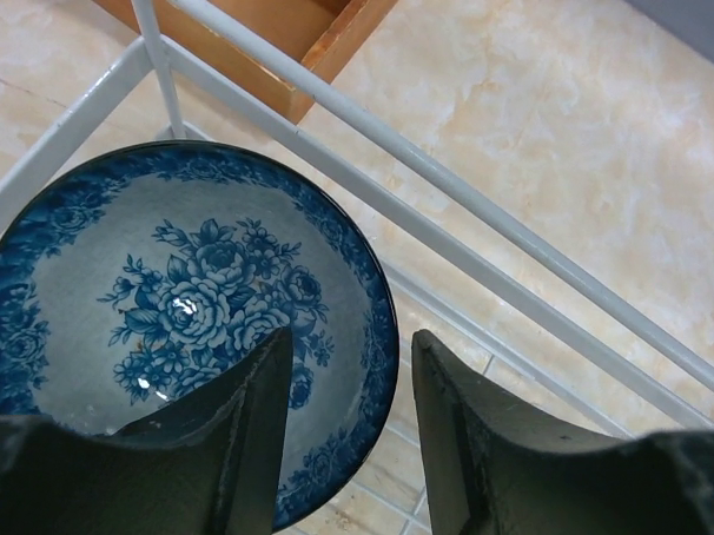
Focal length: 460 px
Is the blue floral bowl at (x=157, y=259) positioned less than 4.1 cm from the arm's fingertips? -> no
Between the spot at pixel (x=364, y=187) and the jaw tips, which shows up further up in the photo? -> the spot at pixel (x=364, y=187)
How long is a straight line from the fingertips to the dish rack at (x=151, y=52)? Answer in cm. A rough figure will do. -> 11 cm
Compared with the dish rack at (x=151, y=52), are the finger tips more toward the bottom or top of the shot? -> bottom
